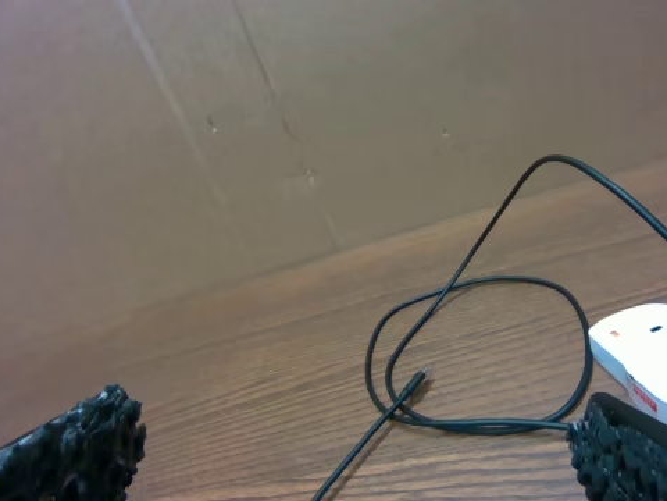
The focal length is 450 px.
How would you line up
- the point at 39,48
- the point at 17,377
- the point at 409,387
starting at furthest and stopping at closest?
the point at 17,377 → the point at 39,48 → the point at 409,387

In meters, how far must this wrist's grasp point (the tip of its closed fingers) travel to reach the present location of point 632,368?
0.216

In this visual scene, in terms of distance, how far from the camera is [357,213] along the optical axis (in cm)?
64.1

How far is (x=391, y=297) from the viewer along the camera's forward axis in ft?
1.634

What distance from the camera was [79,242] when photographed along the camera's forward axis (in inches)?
29.48

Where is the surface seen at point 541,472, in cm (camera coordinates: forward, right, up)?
(25.7, 12.3, -13.1)

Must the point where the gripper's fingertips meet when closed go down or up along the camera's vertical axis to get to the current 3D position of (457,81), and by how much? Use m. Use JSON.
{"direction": "up", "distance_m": 0.242}

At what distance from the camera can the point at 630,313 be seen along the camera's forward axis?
0.298 m

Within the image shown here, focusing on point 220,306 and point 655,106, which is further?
point 220,306

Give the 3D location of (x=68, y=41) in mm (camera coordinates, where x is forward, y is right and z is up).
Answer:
(613, -346, 275)

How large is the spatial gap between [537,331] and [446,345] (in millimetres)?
76

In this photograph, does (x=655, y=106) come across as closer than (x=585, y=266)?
No

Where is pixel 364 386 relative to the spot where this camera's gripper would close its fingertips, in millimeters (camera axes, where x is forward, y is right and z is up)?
(291, 21, -82)

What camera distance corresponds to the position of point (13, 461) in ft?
0.222

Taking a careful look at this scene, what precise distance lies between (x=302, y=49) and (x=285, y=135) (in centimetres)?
11.1

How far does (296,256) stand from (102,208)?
30.8cm

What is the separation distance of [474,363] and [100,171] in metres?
0.600

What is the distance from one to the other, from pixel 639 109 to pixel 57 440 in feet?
2.093

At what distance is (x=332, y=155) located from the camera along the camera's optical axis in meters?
0.612

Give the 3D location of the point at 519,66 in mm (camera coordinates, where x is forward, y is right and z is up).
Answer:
(521, 223, 221)

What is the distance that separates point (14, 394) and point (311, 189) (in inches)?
20.20

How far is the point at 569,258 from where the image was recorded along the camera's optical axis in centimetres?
42.7

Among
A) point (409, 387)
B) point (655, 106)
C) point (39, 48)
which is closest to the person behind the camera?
point (409, 387)

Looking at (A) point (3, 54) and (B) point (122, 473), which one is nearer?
(B) point (122, 473)

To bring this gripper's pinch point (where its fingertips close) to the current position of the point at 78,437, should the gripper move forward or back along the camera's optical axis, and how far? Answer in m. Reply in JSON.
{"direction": "back", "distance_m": 0.017}

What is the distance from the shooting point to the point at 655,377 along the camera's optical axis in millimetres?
223

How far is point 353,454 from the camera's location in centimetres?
32.3
